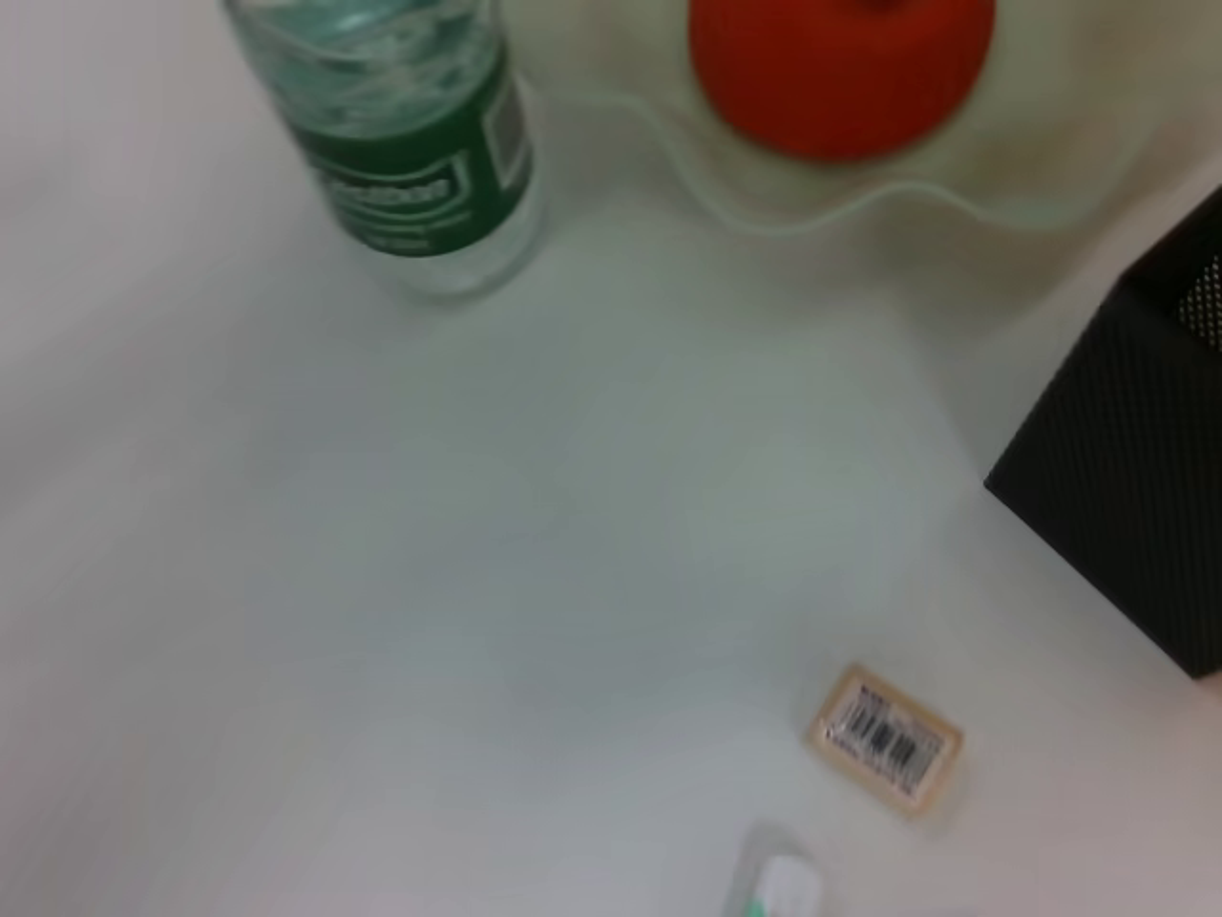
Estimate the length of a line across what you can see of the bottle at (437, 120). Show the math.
Real size ≈ 5.8 cm
Endpoints: (305, 160), (526, 94)
Size in pixels = √((526 − 305)² + (160 − 94)²) = 231 px
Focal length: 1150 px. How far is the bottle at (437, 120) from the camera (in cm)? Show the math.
Depth = focal length × real size / size in pixels = 1150 × 5.8 / 231 = 28.9 cm
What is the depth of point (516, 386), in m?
0.326
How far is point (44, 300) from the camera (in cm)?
34.5
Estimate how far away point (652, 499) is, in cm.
31.1
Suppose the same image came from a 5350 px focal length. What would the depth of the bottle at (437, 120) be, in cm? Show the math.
Depth = focal length × real size / size in pixels = 5350 × 5.8 / 231 = 134.3 cm
